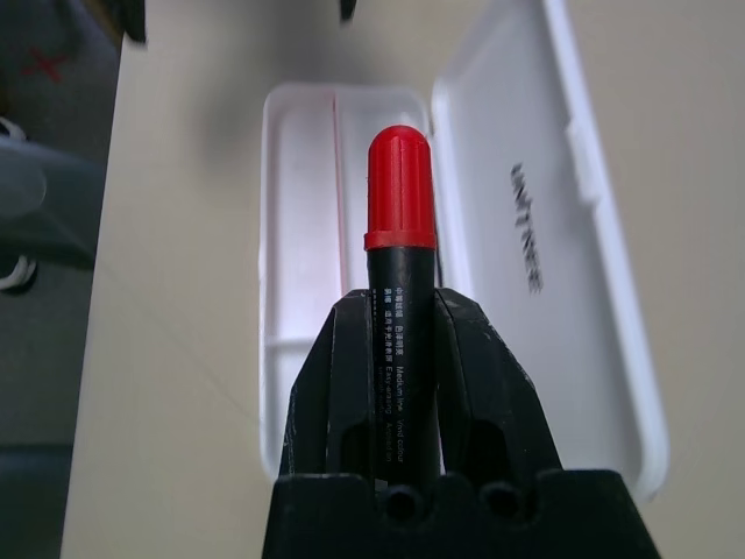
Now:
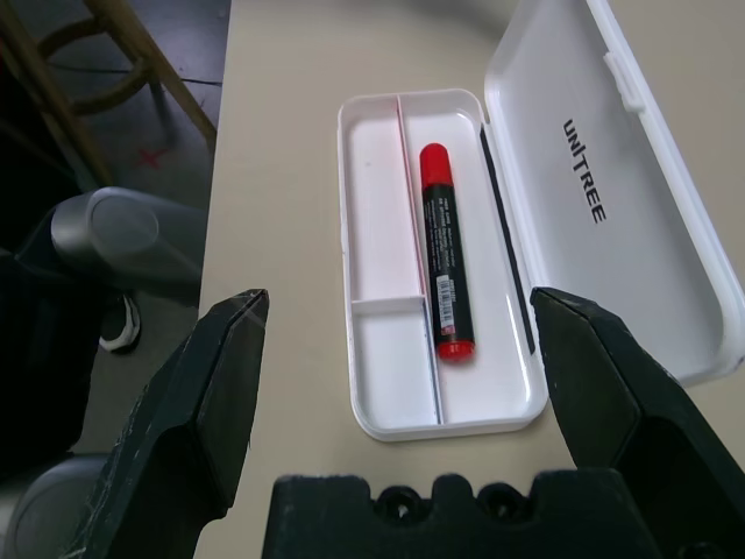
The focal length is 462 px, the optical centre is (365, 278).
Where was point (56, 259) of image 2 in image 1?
out of view
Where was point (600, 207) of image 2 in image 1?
[536, 275]
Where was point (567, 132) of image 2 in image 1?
[514, 178]
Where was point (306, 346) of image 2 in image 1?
[213, 384]
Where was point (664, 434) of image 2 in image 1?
on the gripper
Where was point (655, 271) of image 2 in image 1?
[584, 371]
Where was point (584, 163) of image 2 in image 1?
[528, 219]
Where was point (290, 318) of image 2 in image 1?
[196, 350]
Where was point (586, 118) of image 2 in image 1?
[537, 170]
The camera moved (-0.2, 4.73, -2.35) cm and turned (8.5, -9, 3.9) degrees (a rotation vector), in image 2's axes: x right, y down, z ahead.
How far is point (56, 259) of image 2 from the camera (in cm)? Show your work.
Same point in image 1: out of view, so can't triangulate
Depth by eye ≈ 37.7 cm
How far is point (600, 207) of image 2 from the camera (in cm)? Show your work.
Same point in image 1: (536, 275)
Lens distortion: small
Without the rotation = (536, 275) rotated by (-8.5, 9, -3.9) degrees = (628, 331)
Shift in y = 331 - 207 = 124 px
Pixels from centre = 331 - 278 = 53 px
Depth = (focal length * move down - pixels from centre * move ahead) / shift = (462 * 4.73 - 53 * (-2.35)) / 124 = (2185.26 - (-124.55)) / 124 = 2309.81 / 124 = 18.6 cm
